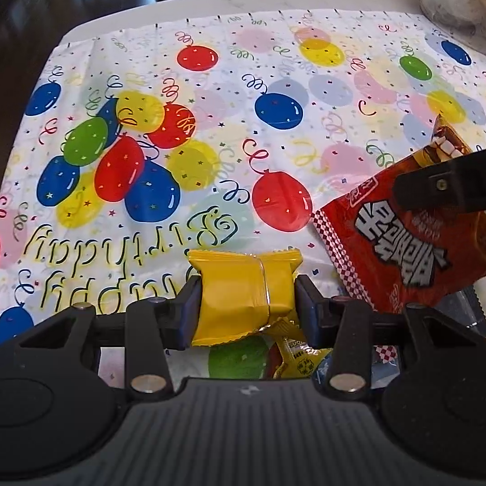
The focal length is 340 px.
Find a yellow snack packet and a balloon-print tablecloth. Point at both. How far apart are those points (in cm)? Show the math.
Yellow snack packet: at (243, 291), depth ~ 14.0 cm
Balloon-print tablecloth: at (297, 118), depth ~ 27.2 cm
Difference in the image plane ~ 11.5 cm
Depth difference = 27.2 - 14.0 = 13.2 cm
Total distance = sqrt(difference in the image plane**2 + depth difference**2) = sqrt(11.5**2 + 13.2**2) = 17.5 cm
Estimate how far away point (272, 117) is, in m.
0.272
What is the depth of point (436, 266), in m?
0.143
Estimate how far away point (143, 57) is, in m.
0.325
